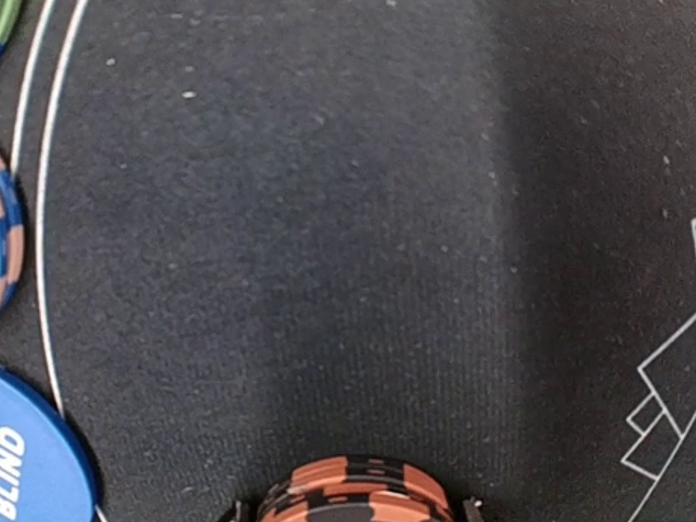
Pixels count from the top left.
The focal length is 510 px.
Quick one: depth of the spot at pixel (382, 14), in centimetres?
6.9 centimetres
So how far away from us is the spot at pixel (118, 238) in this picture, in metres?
0.077 metres
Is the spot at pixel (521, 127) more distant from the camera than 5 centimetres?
Yes
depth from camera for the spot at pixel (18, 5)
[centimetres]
6.7 centimetres
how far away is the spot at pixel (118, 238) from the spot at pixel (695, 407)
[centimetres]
11.5 centimetres
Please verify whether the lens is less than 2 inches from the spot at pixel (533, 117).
No
